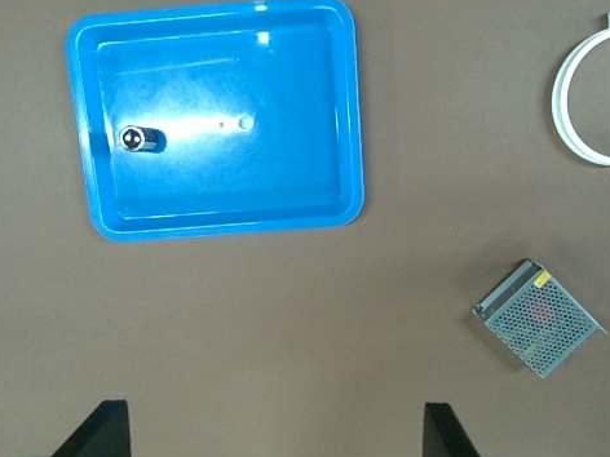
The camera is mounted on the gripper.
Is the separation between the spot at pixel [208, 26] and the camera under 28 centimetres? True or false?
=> false
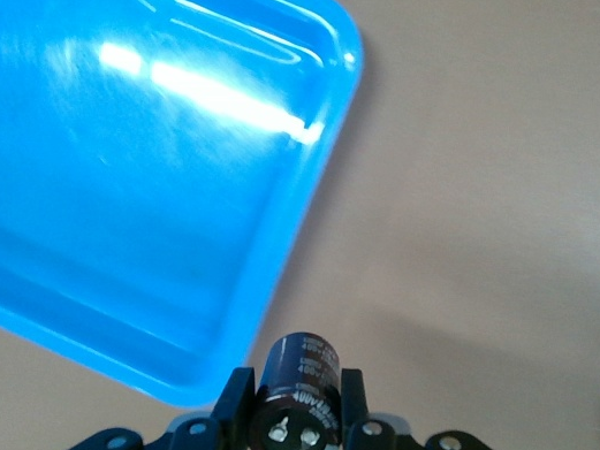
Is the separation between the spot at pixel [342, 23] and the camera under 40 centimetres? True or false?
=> true
